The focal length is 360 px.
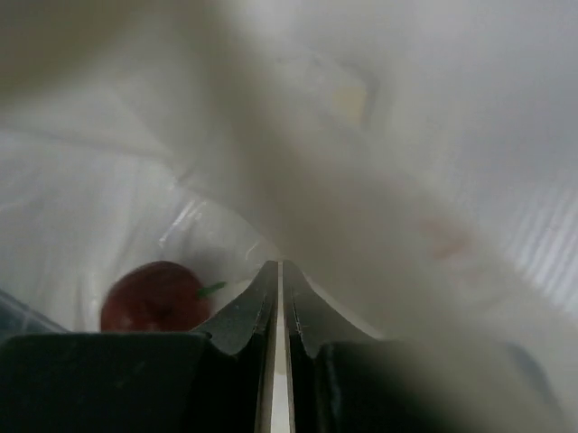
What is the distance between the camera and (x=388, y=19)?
17.0 centimetres

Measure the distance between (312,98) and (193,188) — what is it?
0.091 metres

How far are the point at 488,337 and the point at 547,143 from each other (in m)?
0.093

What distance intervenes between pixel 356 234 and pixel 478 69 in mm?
95

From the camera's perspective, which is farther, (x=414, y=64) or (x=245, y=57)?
(x=245, y=57)

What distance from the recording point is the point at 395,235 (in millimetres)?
180

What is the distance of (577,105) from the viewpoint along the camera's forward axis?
14.6cm

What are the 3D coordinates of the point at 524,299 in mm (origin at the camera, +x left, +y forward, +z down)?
(-109, 162, 37)

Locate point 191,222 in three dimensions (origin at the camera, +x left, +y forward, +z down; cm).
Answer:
(6.2, 22.5, 0.2)

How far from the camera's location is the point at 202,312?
21.7cm

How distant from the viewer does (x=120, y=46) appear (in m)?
0.224

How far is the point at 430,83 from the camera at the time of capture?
166 millimetres

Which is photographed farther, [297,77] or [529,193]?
[297,77]

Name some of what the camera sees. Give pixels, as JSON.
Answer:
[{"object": "red fruit", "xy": [153, 296]}]

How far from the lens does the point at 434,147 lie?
0.169m

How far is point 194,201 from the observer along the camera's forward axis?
223 mm

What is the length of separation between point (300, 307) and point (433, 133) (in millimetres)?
118

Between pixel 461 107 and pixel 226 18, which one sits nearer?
pixel 461 107
